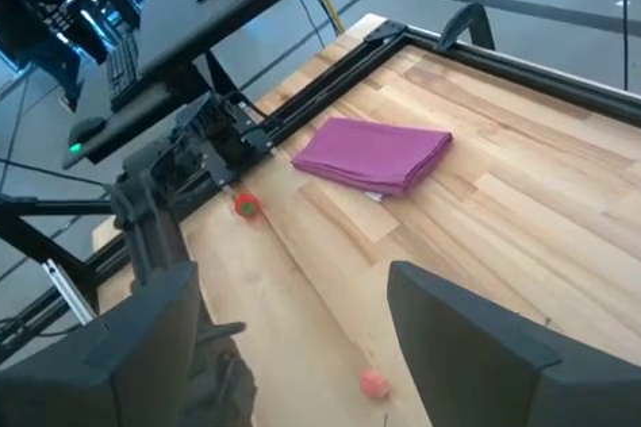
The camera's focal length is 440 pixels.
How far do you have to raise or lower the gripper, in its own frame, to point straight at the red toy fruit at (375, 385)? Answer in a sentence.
The up/down offset of the red toy fruit at (375, 385) from the tool axis, in the gripper's own frame, is 26.5 centimeters down.
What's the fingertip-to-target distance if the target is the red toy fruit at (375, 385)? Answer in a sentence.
The distance from the fingertips to the red toy fruit at (375, 385) is 37.0 centimeters.
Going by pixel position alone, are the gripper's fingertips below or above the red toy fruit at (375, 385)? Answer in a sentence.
The gripper's fingertips appear above the red toy fruit at (375, 385) in the image.
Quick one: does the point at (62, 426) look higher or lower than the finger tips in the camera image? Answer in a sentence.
The point at (62, 426) is lower in the camera image.
